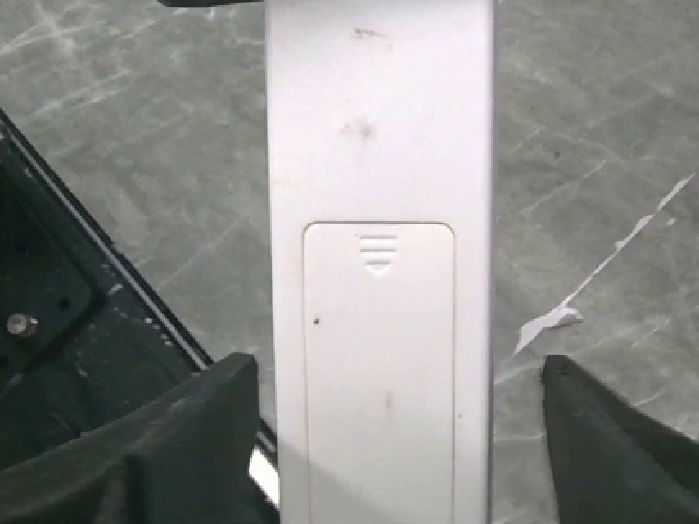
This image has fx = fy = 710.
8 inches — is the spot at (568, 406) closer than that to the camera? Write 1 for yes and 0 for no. 1
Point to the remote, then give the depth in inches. (380, 85), 4.2 inches
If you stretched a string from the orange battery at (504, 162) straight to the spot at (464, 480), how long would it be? This photo doesn't show any orange battery.
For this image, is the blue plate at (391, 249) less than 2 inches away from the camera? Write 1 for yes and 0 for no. I can't answer that: there isn't a blue plate in the photo.
